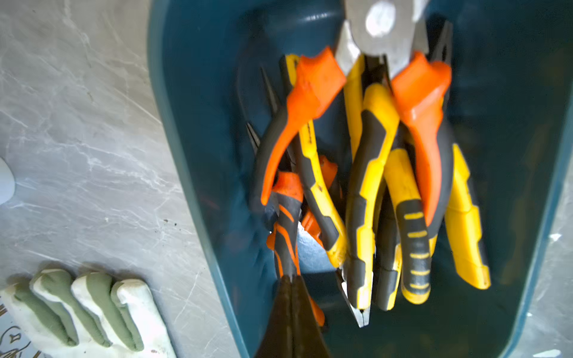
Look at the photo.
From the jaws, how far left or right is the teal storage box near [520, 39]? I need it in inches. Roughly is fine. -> 4 inches to the right.
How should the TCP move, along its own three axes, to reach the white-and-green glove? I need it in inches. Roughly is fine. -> 8 inches to the left, 5 inches down and 2 inches forward.
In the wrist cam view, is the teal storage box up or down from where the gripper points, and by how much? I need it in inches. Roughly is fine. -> 4 inches up.
